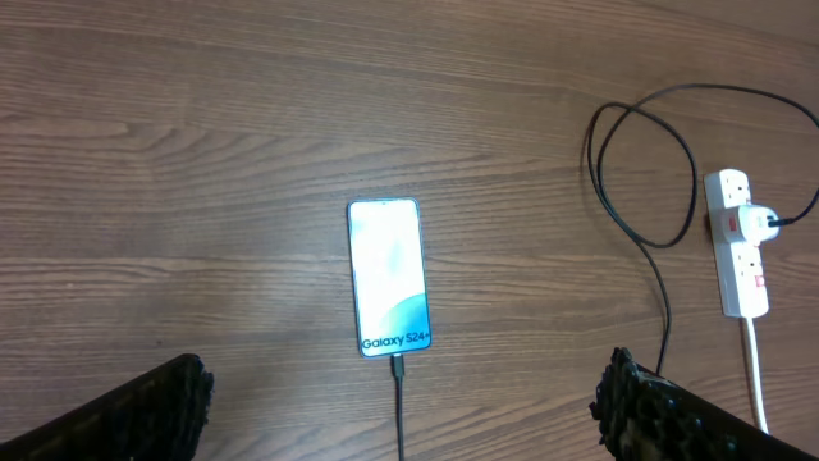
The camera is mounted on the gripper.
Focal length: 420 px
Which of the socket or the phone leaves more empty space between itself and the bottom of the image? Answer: The phone.
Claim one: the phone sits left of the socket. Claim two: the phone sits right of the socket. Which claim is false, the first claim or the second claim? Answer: The second claim.
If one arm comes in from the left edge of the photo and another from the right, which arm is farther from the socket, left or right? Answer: Left.
